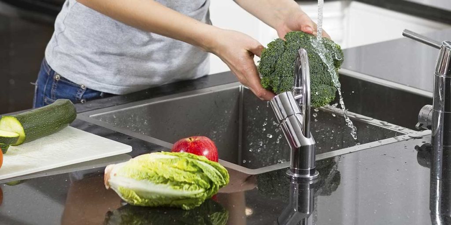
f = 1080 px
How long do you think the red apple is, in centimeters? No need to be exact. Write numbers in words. eight centimetres
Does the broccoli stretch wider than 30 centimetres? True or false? false
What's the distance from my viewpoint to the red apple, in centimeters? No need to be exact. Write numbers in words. one hundred ninety-two centimetres
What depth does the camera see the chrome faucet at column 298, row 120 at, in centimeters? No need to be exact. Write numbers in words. one hundred eighty-five centimetres
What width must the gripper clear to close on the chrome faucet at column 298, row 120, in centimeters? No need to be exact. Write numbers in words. five centimetres
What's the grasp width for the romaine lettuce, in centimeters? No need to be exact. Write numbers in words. nine centimetres
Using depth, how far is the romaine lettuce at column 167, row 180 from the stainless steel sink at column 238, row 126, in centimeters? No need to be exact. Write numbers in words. eighty-three centimetres
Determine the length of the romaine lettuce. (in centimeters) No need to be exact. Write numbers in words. twenty centimetres
